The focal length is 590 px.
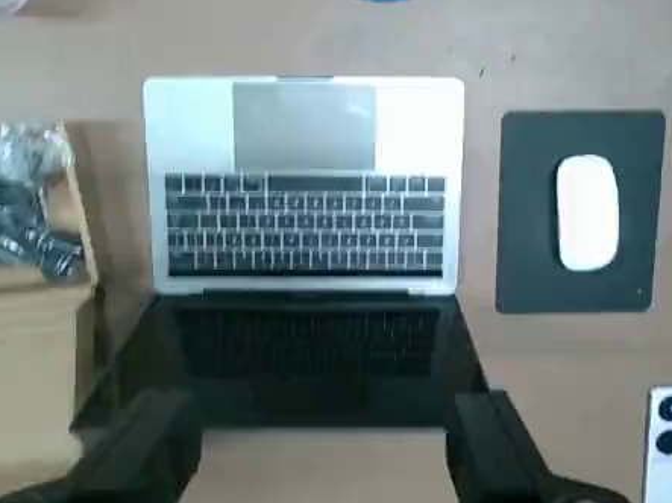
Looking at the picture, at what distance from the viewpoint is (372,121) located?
1.828 feet

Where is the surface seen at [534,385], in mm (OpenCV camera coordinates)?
(211, 142, 621)

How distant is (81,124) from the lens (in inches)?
22.40

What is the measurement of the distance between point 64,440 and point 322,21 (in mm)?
451

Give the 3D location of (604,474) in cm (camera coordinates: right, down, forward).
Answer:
(29.7, 24.7, 64.4)

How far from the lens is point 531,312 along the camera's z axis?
60.3 cm

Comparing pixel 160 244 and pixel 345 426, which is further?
pixel 160 244

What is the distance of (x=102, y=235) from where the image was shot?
58.6 centimetres

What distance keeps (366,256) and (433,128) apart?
0.468 feet

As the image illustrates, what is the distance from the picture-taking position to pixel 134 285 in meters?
0.607

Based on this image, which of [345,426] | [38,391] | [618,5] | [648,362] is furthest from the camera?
[648,362]

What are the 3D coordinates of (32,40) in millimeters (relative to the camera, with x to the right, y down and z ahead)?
(-286, -200, 553)

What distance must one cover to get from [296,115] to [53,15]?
24.5 centimetres

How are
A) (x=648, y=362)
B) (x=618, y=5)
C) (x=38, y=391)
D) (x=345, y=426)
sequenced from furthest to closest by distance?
(x=648, y=362) > (x=38, y=391) > (x=618, y=5) > (x=345, y=426)

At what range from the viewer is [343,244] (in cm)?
58.6

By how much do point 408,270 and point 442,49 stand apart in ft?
0.715

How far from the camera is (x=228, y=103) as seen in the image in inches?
21.92

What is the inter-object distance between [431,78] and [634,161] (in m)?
0.219

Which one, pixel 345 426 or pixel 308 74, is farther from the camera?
pixel 308 74

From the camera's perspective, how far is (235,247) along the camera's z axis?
590 millimetres

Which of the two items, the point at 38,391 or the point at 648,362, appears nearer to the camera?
the point at 38,391

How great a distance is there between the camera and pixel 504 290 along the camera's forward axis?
59.8 cm

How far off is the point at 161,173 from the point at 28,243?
0.140 metres
